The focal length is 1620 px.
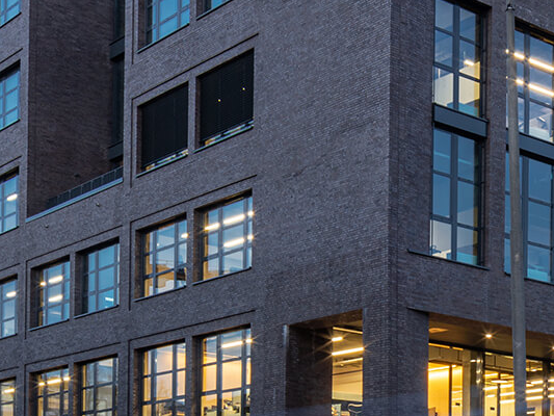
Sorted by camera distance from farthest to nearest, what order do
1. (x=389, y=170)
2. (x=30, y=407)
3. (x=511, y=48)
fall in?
(x=30, y=407), (x=389, y=170), (x=511, y=48)

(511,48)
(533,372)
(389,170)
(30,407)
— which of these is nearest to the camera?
(511,48)

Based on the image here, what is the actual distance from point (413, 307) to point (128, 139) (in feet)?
45.2

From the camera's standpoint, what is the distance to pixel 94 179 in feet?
171

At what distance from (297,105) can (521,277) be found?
47.6 ft

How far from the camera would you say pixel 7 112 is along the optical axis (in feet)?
189

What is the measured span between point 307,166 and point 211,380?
691 centimetres

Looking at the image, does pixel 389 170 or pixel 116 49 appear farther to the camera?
pixel 116 49

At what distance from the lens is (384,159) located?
38.2m

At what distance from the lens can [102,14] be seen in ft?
187

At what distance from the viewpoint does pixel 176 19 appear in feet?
158

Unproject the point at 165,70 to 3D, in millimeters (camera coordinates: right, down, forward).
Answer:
(-3088, -3944, 47848)

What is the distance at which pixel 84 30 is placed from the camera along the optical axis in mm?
56282

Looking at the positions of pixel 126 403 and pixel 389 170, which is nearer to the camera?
pixel 389 170

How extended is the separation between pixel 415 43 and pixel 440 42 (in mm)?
1412

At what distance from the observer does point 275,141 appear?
139 ft

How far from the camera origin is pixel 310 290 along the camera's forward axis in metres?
40.4

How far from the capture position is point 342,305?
1544 inches

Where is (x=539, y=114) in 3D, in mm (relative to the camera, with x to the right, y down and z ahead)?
(6801, -2433, 41904)

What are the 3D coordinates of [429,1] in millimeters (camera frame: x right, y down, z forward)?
(3733, -5072, 39899)

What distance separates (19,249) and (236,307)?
14.3 metres

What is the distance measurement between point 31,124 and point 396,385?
2079 centimetres

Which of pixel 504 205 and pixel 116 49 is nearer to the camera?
pixel 504 205
